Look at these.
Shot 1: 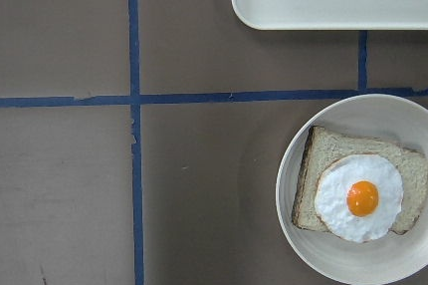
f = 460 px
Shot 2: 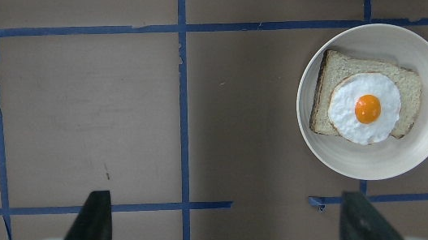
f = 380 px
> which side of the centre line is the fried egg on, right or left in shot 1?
right
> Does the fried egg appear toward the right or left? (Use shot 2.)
right
